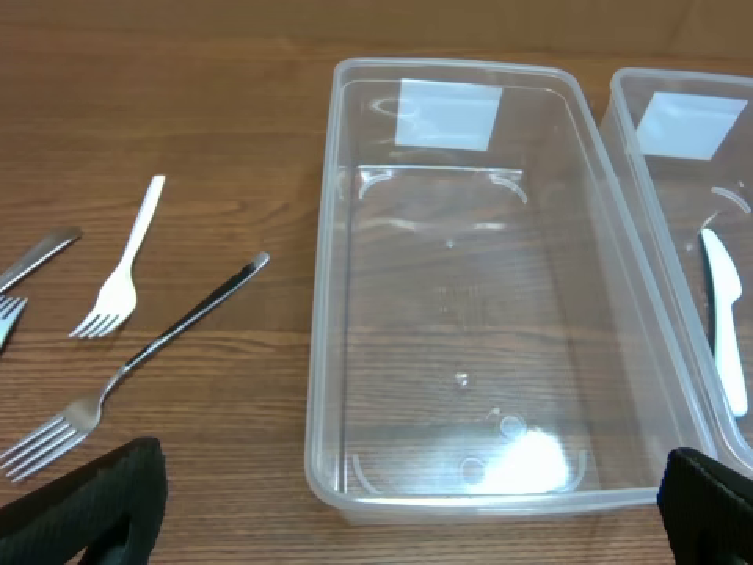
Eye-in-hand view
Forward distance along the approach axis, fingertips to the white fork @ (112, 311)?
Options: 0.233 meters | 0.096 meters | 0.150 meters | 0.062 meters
0.233 meters

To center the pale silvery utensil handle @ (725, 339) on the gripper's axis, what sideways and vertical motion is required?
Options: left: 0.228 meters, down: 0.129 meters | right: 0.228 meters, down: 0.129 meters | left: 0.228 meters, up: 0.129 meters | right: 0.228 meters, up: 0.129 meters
right: 0.228 meters, down: 0.129 meters

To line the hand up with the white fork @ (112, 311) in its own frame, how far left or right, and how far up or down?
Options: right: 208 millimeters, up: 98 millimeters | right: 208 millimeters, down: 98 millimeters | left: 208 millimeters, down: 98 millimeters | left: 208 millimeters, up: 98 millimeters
left: 208 millimeters, down: 98 millimeters

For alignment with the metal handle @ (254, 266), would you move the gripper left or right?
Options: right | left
left

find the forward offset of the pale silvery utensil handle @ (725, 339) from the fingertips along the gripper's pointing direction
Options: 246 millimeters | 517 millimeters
246 millimeters

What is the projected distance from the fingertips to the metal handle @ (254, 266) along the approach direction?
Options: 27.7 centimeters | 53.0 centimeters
27.7 centimeters

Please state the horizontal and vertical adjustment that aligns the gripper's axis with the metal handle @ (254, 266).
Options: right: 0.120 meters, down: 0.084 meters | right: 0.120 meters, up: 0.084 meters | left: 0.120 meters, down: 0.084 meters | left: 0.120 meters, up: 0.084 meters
left: 0.120 meters, down: 0.084 meters

